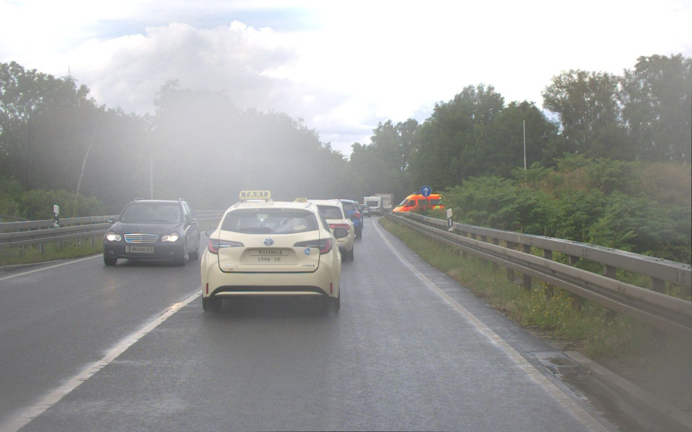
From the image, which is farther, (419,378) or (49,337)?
(49,337)

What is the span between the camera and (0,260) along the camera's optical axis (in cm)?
2458

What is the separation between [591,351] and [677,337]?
2372 mm

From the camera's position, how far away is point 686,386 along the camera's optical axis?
9874 millimetres

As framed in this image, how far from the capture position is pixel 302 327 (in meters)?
14.5

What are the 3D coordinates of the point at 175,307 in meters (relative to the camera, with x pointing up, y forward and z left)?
(-1.29, 16.60, 2.26)

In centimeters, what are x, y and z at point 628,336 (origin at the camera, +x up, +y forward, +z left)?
(-128, 1281, -295)

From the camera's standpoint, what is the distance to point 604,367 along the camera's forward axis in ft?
37.8

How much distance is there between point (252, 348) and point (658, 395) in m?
4.31

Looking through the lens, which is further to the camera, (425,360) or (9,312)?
(9,312)

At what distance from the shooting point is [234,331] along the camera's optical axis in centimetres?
1402

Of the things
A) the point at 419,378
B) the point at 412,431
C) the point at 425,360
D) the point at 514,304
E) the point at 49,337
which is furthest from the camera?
the point at 514,304

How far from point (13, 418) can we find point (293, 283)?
640 centimetres

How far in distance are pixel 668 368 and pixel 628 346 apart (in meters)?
1.66

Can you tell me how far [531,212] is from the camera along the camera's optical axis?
5438cm

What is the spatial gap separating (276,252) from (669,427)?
7.15m

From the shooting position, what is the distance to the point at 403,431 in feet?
26.9

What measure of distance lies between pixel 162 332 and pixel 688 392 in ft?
20.0

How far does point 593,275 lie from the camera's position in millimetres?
13436

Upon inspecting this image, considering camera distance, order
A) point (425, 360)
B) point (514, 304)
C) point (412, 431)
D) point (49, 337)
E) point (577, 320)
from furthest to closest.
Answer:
point (514, 304) > point (577, 320) > point (49, 337) > point (425, 360) > point (412, 431)

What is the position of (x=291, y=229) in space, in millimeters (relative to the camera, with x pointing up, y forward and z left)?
(-237, 16728, 708)

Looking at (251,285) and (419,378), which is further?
(251,285)

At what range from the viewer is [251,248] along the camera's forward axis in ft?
48.4
